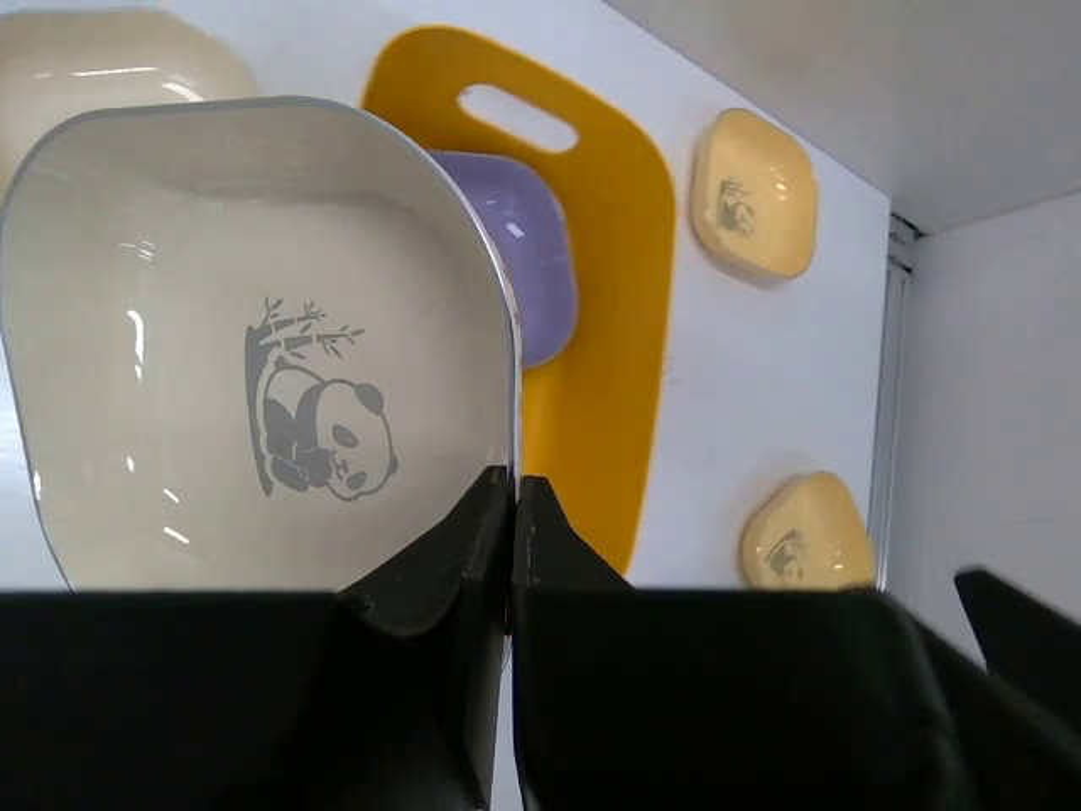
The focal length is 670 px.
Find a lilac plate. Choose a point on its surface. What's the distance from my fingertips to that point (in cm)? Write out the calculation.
Where the fingertips would meet: at (513, 486), depth: about 14.9 cm
Lilac plate: at (519, 212), depth: about 46.5 cm
Forward = object depth - fingertip depth = 46.5 - 14.9 = 31.6 cm
Right of the fingertips: about -0.9 cm
Down from the fingertips: about -15.6 cm
Distance = sqrt(forward^2 + right^2 + down^2) = sqrt(31.6^2 + (-0.9)^2 + (-15.6)^2) = 35.3 cm
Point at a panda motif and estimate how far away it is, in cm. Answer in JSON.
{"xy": [321, 431], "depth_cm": 18.2}
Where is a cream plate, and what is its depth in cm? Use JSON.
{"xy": [257, 316], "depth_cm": 18.2}
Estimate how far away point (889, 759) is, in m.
0.03
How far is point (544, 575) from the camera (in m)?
0.09
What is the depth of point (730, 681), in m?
0.03
